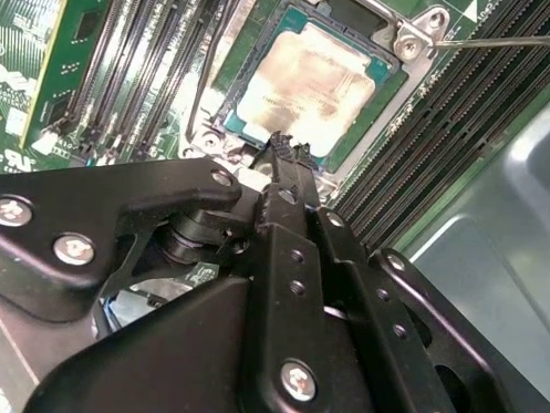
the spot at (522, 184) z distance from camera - 18.2 centimetres.
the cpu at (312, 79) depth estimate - 16.3 centimetres.
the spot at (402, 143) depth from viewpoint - 18.7 centimetres.
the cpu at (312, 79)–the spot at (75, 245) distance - 11.8 centimetres.
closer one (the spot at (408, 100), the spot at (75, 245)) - The spot at (75, 245).
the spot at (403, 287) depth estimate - 11.2 centimetres.
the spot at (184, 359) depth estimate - 6.4 centimetres.
